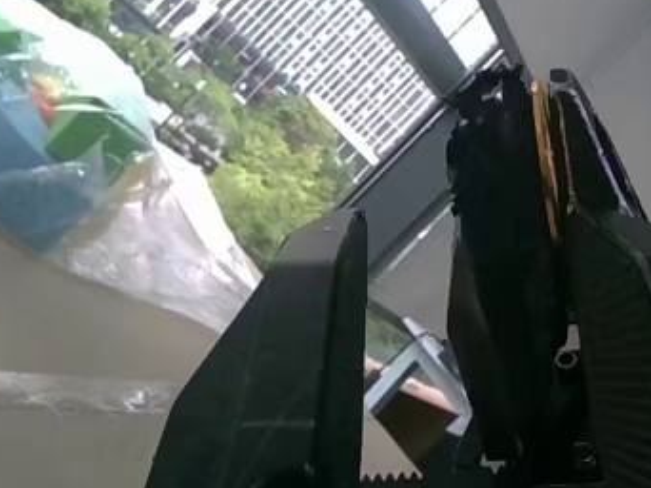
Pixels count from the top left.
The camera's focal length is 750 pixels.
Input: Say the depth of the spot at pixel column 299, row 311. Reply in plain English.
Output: Close to 7.4 centimetres.
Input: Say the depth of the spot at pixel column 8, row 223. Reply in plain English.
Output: Close to 47.0 centimetres.
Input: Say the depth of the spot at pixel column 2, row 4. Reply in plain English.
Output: Close to 54.7 centimetres.
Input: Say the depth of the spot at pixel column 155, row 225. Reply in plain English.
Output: Close to 62.8 centimetres.
